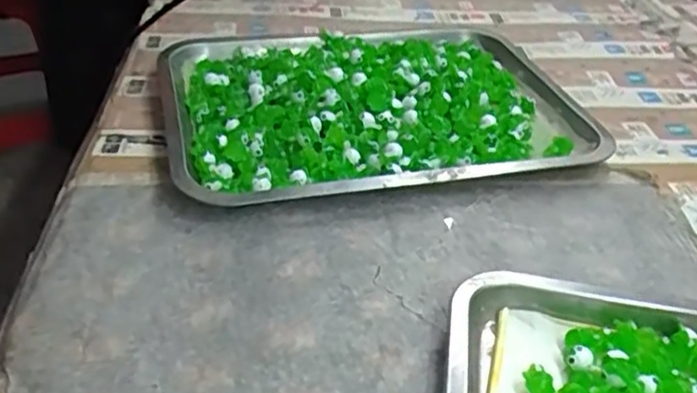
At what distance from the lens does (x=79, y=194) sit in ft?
1.555

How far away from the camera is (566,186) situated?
1.706 ft

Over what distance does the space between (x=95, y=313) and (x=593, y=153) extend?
1.253 feet

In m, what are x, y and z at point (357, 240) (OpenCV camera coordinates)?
(0.006, 0.030, 0.455)

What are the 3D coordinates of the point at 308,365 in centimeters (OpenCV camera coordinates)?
(-2.2, 9.3, 36.9)

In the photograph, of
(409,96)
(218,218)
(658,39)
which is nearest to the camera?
(218,218)

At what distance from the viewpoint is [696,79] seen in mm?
686

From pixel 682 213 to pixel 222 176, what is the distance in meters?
0.340

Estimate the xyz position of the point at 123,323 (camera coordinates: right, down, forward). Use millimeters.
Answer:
(-128, 72, 383)

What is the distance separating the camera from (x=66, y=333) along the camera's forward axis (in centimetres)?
37.4

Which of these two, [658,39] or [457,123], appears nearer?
[457,123]

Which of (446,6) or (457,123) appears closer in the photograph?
(457,123)

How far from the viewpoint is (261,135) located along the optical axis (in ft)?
1.728

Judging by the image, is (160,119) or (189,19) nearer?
(160,119)

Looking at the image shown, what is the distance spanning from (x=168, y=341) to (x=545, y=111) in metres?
0.389

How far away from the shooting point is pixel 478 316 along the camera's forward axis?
1.307ft

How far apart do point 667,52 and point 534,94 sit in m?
0.211

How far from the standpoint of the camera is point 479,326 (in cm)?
39.6

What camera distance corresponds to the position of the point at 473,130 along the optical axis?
541 mm

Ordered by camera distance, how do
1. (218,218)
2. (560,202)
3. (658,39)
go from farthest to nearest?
1. (658,39)
2. (560,202)
3. (218,218)

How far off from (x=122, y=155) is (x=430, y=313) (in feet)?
0.900

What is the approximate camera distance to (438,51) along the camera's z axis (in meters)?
0.659

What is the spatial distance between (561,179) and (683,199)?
0.298 feet
